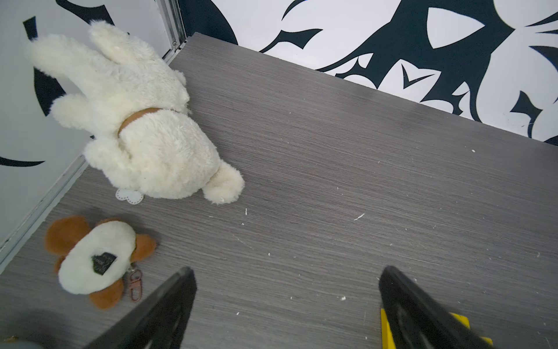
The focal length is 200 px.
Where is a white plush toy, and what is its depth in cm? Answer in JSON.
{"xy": [152, 150], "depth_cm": 21.5}
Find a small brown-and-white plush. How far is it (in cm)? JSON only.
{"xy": [97, 252], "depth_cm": 21.7}
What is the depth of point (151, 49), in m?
0.297
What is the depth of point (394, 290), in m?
0.079
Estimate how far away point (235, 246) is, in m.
0.276
